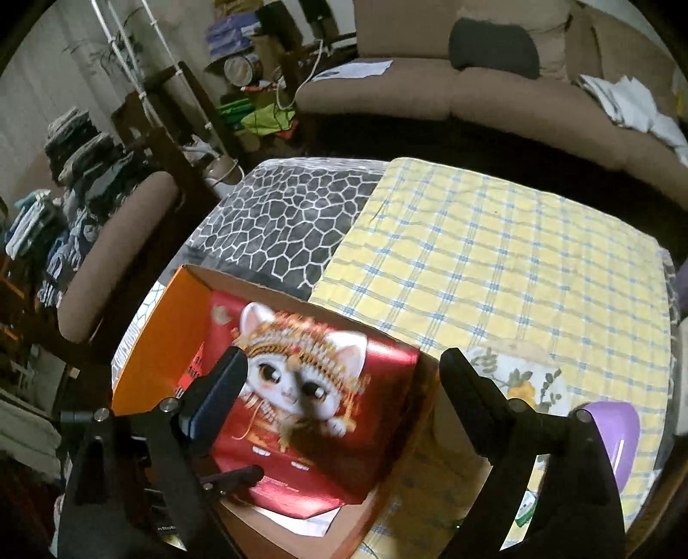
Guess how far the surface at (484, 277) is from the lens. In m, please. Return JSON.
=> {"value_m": 0.276}
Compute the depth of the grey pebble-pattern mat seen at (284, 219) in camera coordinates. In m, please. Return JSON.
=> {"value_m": 0.422}
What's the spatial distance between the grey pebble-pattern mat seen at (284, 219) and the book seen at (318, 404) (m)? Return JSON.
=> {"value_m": 0.319}
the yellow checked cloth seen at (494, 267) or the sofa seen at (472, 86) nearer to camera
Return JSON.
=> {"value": "yellow checked cloth"}
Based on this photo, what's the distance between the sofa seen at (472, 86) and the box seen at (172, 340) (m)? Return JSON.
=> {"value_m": 1.002}
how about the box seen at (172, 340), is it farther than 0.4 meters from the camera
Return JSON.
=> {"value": false}
